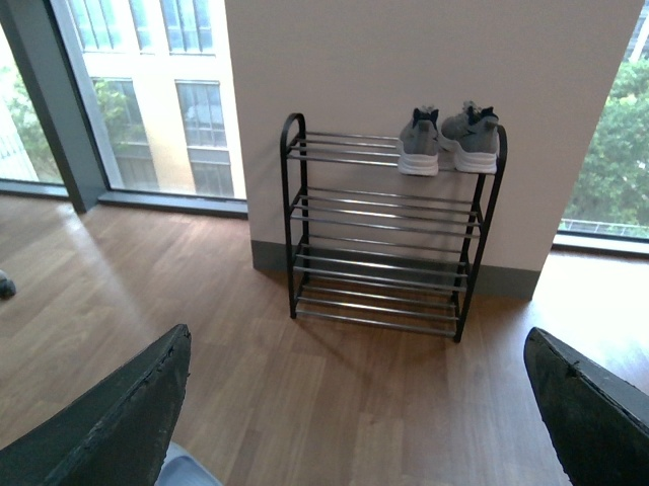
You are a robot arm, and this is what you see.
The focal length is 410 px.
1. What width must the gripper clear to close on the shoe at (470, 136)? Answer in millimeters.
120 millimeters
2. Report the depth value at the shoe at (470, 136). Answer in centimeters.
82.1 centimeters
